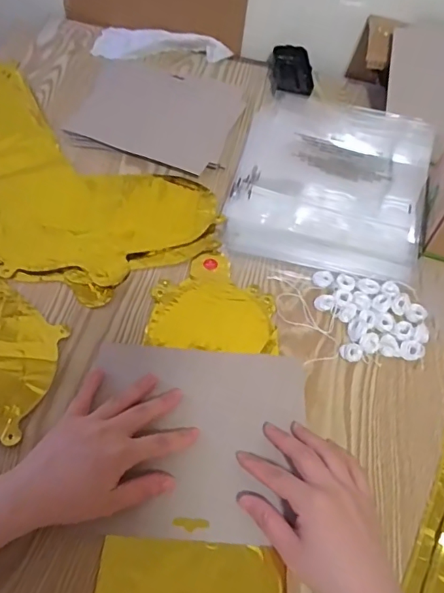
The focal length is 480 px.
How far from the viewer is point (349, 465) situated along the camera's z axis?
386mm

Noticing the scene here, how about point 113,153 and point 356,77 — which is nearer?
point 113,153

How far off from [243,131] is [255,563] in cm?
50.8

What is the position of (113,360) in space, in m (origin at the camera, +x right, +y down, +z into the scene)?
(-0.101, 0.060, 0.440)

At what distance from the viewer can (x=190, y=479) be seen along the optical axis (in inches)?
15.43

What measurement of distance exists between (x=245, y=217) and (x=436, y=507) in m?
0.336

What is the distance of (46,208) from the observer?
541mm

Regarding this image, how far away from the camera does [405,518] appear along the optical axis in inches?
15.39

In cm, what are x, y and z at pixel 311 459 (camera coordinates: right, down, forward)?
(7.1, 13.1, 38.4)

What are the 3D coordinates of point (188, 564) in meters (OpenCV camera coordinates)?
(-0.025, 0.199, 0.351)

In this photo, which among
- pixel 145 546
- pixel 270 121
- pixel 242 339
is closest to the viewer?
pixel 145 546

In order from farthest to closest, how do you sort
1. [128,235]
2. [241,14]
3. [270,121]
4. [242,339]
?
1. [241,14]
2. [270,121]
3. [128,235]
4. [242,339]

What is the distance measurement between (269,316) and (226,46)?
18.76 inches

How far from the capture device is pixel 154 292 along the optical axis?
18.96 inches

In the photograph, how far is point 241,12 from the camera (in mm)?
703

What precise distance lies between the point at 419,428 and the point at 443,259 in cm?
20.3

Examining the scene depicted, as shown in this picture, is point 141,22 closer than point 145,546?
No

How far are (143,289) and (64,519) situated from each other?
229 mm

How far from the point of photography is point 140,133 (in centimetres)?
61.7

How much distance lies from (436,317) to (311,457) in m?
0.218

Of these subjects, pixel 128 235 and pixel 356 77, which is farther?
pixel 356 77

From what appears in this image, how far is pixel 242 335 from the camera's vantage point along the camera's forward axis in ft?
1.541

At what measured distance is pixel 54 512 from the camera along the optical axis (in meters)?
0.331
